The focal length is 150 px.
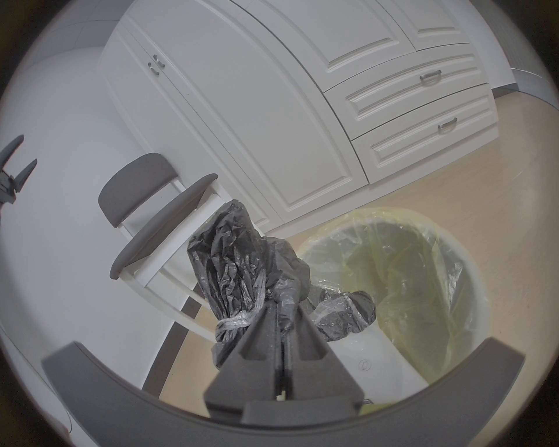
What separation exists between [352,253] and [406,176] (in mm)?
533

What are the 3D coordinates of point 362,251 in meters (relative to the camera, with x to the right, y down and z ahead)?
(0.114, 0.037, 0.190)

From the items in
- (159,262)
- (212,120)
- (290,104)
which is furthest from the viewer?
(212,120)

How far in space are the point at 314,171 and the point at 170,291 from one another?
0.927 m

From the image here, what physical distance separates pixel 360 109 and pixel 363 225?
1.469 ft

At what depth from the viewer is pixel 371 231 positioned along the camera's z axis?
173 mm

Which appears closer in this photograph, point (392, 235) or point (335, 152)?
point (392, 235)

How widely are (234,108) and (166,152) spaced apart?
0.416 metres

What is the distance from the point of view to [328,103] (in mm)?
392

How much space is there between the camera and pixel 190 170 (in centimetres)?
62.8

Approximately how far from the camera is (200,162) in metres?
0.597

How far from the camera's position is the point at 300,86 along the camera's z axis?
37.5cm

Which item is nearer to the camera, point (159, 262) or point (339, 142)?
point (159, 262)

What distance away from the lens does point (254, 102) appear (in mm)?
427

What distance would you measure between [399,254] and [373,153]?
45.0 cm

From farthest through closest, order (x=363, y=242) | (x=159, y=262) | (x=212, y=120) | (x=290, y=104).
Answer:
(x=212, y=120) > (x=290, y=104) > (x=159, y=262) > (x=363, y=242)

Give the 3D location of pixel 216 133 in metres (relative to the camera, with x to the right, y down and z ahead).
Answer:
(-0.247, -0.353, 0.511)

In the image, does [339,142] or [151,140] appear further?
[151,140]

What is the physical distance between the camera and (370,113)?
0.377m

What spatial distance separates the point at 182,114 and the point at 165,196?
547 mm

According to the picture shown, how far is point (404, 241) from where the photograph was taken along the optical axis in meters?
0.147

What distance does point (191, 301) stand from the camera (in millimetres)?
726

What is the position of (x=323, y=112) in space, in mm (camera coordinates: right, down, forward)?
(144, -362, 412)
